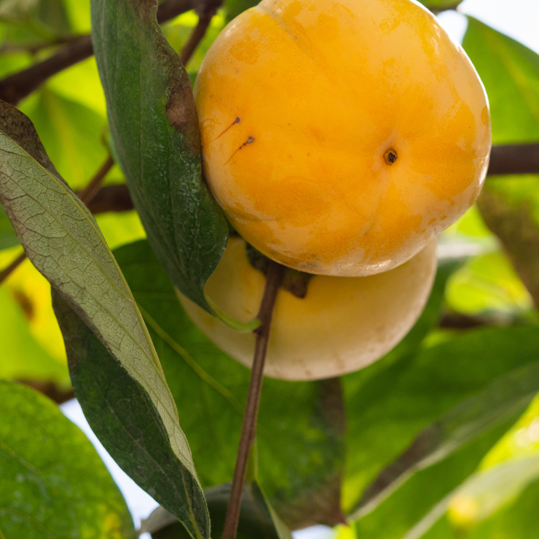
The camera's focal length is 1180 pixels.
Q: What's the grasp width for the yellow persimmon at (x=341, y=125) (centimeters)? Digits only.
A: 6.9
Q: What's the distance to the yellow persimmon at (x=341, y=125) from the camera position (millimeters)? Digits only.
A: 271
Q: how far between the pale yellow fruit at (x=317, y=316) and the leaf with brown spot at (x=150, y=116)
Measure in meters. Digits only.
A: 0.077
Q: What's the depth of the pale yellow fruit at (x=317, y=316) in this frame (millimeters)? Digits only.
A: 319
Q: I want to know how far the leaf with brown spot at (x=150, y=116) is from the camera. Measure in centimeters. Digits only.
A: 28.0
